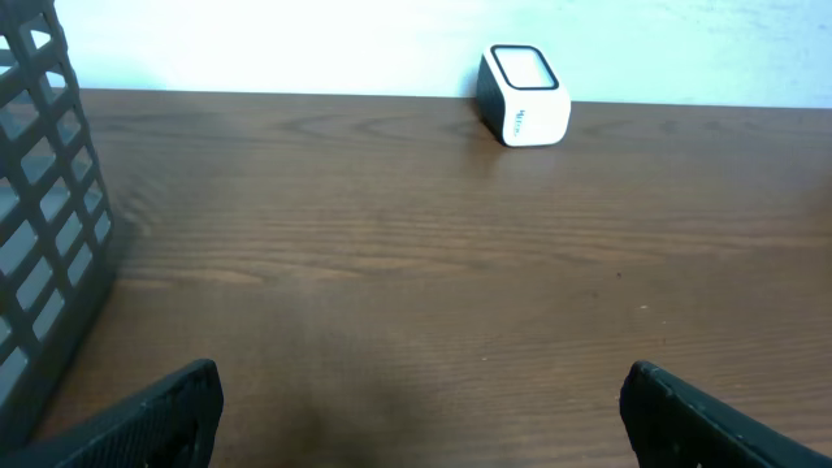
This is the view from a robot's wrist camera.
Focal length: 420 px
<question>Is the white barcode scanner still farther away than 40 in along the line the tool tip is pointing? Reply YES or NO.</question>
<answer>NO</answer>
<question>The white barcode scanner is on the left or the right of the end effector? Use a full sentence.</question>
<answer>To center on the white barcode scanner, the arm must translate right.</answer>
